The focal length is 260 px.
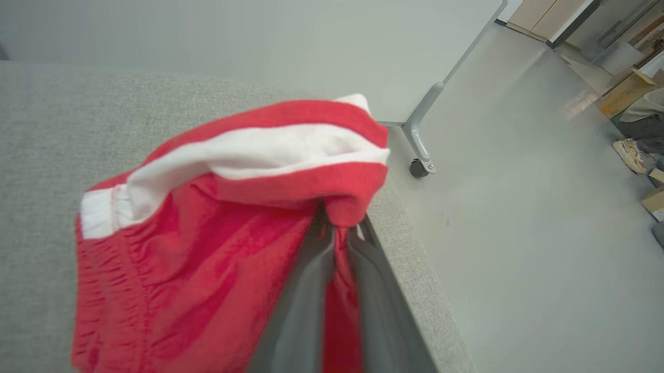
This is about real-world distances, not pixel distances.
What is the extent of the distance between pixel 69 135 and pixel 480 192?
38.75 inches

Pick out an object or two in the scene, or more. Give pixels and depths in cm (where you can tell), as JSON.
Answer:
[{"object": "garment", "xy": [207, 249]}, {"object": "wheeled metal leg", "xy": [420, 145], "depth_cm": 84.9}]

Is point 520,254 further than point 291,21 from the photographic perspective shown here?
Yes

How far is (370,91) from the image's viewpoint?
0.698 meters

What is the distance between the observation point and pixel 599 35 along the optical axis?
9.377 feet

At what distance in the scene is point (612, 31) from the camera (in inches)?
108.86

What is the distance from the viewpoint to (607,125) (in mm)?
2005

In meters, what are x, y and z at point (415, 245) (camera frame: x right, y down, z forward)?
(0.077, 0.056, 0.236)

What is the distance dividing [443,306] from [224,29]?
0.551 metres

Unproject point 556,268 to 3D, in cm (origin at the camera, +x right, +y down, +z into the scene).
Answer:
(69.2, 25.6, 76.2)

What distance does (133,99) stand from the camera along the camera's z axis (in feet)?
0.672

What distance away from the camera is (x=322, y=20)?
1.650 feet

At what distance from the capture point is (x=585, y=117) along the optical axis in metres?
1.893

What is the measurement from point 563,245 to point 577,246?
2.82 inches

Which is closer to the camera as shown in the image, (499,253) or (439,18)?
(439,18)

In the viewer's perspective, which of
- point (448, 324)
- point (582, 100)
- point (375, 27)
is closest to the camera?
point (448, 324)

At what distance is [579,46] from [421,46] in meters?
4.003

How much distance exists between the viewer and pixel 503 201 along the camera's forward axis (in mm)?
880
